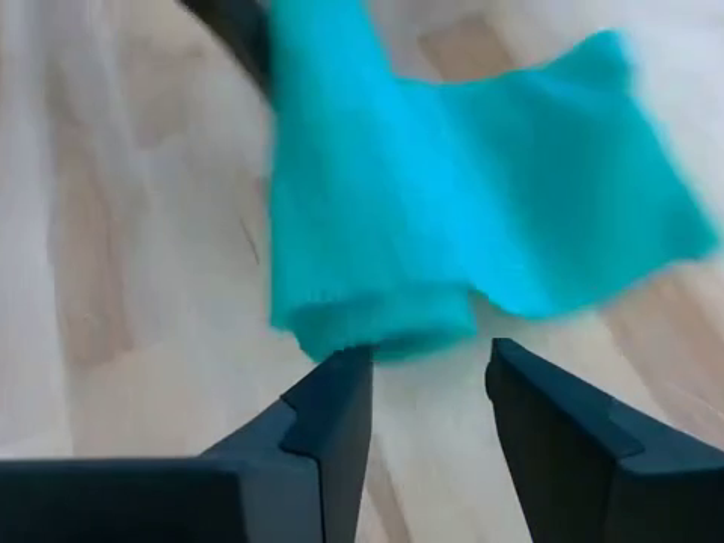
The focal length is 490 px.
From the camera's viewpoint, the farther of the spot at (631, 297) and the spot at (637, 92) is the spot at (637, 92).
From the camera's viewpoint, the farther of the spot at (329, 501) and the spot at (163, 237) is the spot at (163, 237).
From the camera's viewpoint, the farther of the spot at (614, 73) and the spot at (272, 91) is the spot at (614, 73).
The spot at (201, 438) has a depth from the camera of 0.162m.
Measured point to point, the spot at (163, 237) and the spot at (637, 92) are 0.188m apart.
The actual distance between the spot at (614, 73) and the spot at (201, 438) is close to 0.194m.
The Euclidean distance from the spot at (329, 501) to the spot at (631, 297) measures 0.124m.
